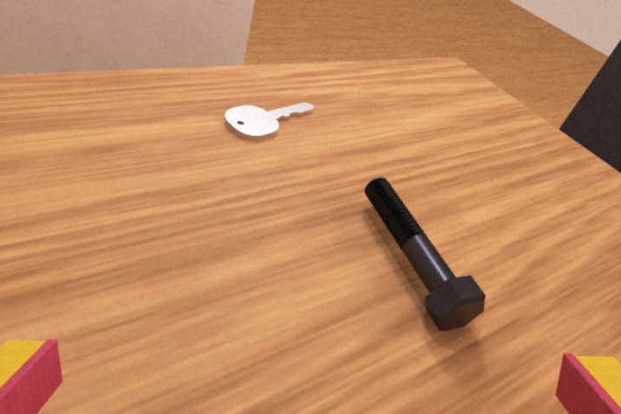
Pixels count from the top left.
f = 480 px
To line the hand up with point (x=62, y=231), how far left or right, and how far up or down?
Left by 8.6 centimetres / up by 0.6 centimetres
Give the two-axis move, ignoring depth, that centers the gripper on the key.
Left by 2.7 centimetres / up by 3.5 centimetres
Estimate the vertical offset, in the gripper frame, from the end-effector axis to point (x=483, y=134).
Up by 1.9 centimetres
The bolt is on the left or the right of the end effector?
Right
Question for the scene: gripper goes 10 centimetres ahead in its facing direction — is the key still beyond it?
Yes
How far off are the gripper fingertips from point (x=182, y=263)?
8.2 centimetres
Lateral shift needed to align the end effector with point (x=483, y=134)?
Right by 10.7 centimetres
